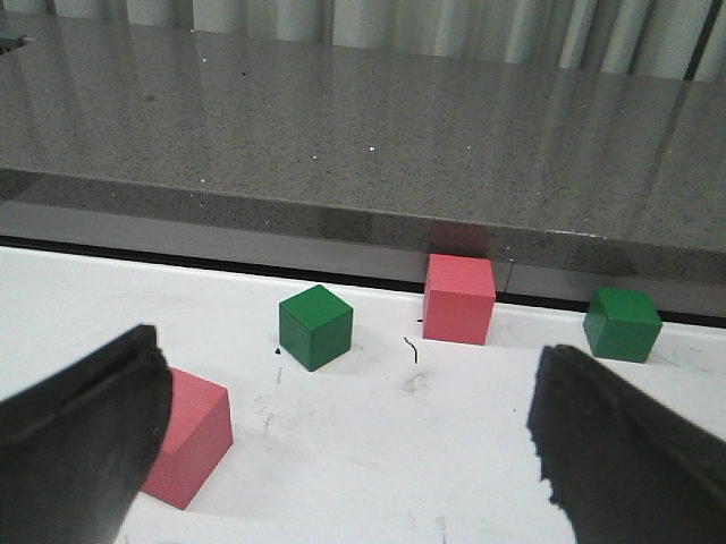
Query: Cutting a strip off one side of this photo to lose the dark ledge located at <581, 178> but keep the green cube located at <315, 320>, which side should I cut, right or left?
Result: right
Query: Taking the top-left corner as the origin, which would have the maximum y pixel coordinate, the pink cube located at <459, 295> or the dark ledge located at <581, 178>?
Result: the pink cube
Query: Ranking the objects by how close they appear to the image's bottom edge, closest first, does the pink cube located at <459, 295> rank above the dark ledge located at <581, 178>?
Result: yes
